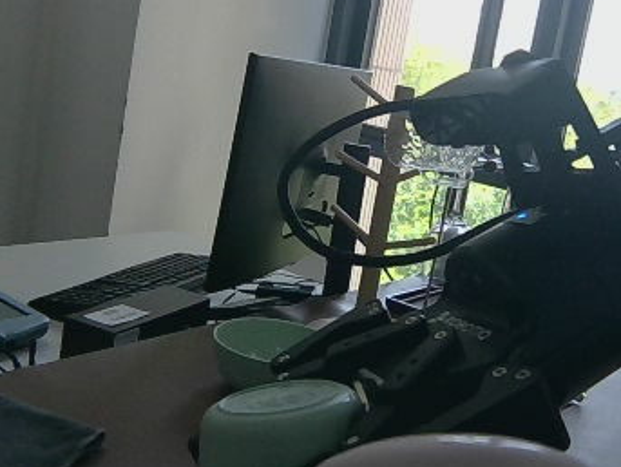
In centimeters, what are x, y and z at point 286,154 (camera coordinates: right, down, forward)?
(-3.3, -11.4, 121.8)

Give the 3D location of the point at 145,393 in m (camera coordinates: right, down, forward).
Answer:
(-0.162, 0.158, 0.865)

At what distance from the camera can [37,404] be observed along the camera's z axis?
0.809 meters

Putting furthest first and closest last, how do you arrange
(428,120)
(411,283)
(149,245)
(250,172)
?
(149,245) > (411,283) > (250,172) > (428,120)

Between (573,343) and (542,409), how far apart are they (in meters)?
0.047

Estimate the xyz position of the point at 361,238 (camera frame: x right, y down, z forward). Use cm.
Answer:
(6.5, 0.6, 108.4)

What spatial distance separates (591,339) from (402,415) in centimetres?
8.1

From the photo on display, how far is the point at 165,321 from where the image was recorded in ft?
4.016

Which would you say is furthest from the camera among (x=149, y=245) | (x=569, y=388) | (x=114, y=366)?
(x=149, y=245)

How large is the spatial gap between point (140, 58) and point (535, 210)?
7.708 ft

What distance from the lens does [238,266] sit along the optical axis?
1.173 m

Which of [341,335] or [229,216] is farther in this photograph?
[229,216]

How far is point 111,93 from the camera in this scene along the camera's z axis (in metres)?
2.579

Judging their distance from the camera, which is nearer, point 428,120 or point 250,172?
point 428,120

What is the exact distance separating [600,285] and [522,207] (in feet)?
0.160

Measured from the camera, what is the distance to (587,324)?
12.44 inches

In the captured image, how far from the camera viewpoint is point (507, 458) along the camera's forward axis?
12.4 centimetres

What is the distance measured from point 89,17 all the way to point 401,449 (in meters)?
2.631

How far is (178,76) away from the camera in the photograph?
2.718m

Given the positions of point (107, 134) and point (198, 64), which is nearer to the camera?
point (107, 134)

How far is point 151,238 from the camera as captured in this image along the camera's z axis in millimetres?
1922

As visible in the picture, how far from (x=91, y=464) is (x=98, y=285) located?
30.14 inches

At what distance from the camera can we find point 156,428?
2.604ft
